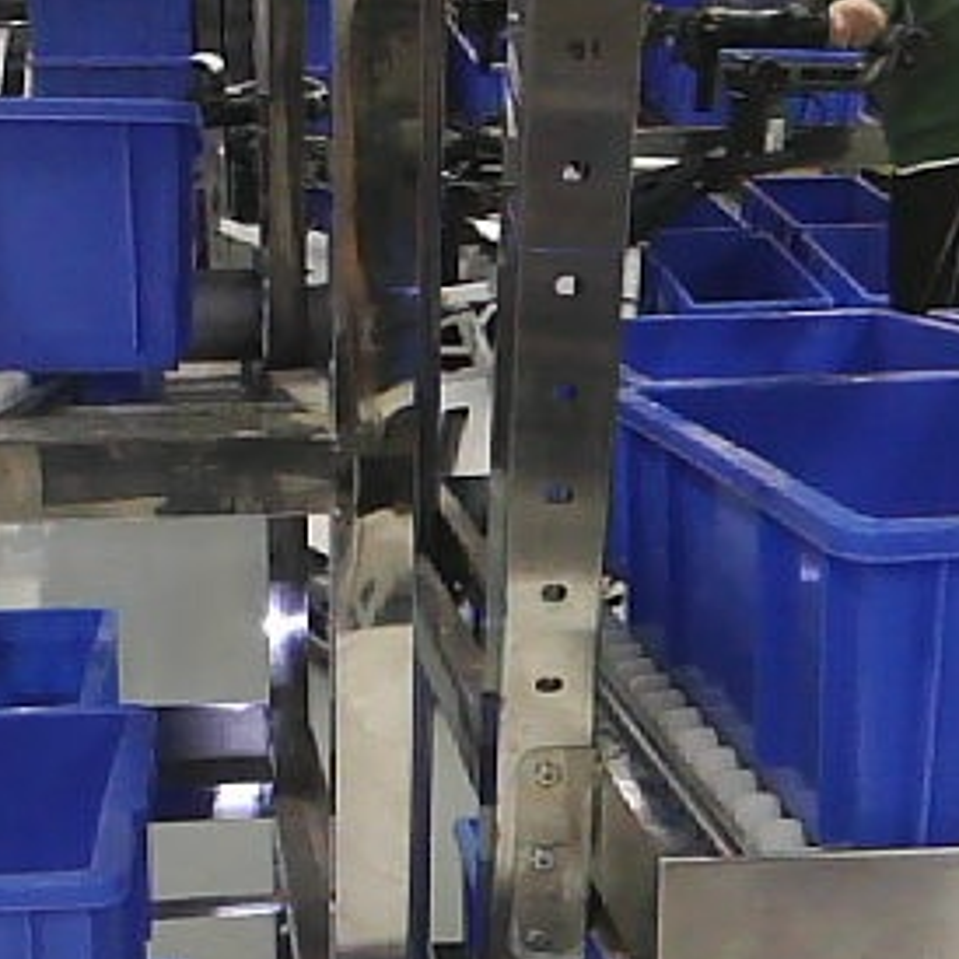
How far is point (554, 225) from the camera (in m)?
0.75
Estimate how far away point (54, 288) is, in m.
1.13
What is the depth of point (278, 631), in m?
1.69
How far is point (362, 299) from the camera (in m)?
0.74
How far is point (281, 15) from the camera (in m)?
1.33
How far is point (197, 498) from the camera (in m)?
0.76
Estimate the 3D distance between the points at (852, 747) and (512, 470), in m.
0.20
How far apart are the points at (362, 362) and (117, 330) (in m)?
0.43
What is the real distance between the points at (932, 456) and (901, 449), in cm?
2.5
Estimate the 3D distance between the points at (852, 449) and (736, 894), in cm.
51.1
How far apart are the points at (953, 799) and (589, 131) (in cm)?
33.4
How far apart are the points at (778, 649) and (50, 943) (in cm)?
39.1
